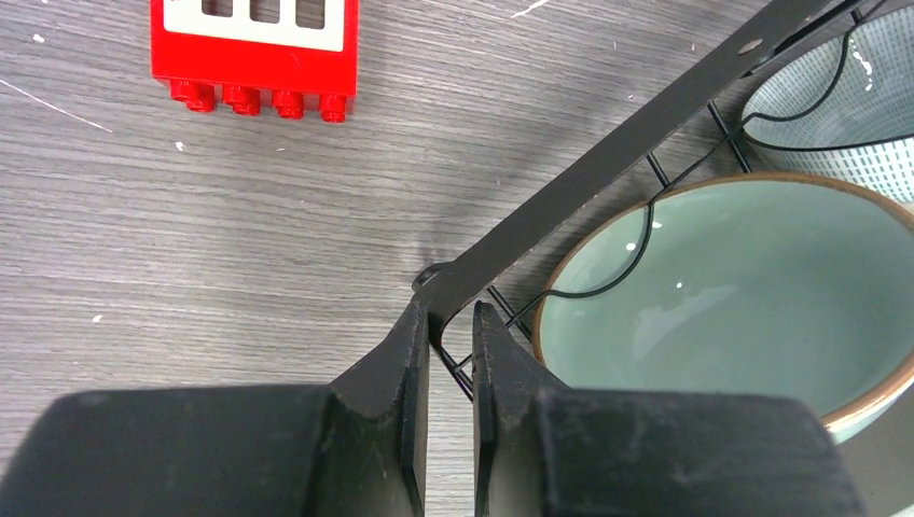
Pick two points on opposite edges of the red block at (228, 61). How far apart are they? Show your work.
Physical span ≈ 6.3 cm
Edge pixels: (152, 61), (357, 61)
Span in pixels = 357 - 152 = 205 px
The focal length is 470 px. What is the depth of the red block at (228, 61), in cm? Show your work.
Distance from the camera = focal length · physical span / span in pixels = 470 · 6.3 / 205 = 14.4 cm
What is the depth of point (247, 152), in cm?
18.2
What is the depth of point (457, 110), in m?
0.200
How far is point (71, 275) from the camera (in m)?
0.172
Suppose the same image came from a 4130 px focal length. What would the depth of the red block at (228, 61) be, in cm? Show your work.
Distance from the camera = focal length · physical span / span in pixels = 4130 · 6.3 / 205 = 126.9 cm
